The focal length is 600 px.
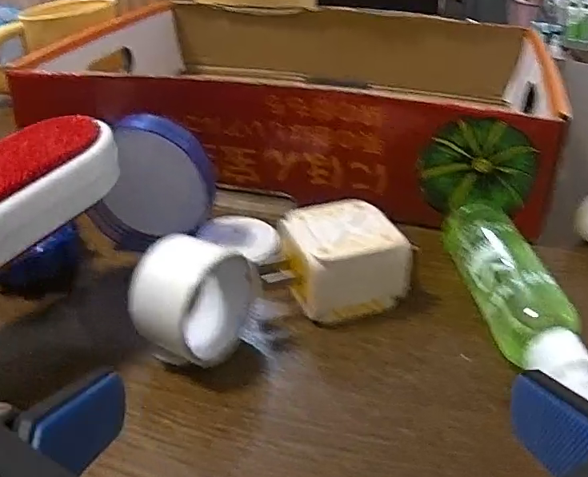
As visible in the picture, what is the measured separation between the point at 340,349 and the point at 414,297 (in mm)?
47

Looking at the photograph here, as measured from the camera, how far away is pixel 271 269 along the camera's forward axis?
26.4 cm

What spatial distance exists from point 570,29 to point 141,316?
202.1 cm

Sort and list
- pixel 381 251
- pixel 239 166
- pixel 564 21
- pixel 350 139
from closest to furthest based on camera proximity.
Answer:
pixel 381 251
pixel 350 139
pixel 239 166
pixel 564 21

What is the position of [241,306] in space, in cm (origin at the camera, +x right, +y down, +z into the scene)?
(-2.0, 2.6, 22.3)

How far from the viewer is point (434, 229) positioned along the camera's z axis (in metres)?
0.305

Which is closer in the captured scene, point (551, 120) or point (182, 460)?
point (182, 460)

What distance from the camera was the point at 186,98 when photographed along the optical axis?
304 millimetres

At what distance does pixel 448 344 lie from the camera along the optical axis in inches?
9.13

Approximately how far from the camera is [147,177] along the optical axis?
273 millimetres

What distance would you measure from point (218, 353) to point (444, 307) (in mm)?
101

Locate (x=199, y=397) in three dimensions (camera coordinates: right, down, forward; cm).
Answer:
(-3.4, 5.8, 20.9)

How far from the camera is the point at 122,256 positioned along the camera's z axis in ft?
0.946

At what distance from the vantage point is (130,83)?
0.309 metres

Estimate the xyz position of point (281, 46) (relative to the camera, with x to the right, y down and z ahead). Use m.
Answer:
(-0.012, -0.170, 0.510)

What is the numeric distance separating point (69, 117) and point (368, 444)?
0.567 feet

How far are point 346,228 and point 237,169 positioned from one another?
0.323 feet

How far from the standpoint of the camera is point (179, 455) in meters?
0.186

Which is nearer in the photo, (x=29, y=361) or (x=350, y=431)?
(x=350, y=431)

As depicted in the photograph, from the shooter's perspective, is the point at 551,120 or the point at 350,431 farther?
the point at 551,120

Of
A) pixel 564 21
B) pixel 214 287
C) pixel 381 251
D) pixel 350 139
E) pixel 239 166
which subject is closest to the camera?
pixel 214 287

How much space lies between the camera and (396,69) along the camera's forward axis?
49.0 centimetres

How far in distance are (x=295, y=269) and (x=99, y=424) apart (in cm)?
13.8
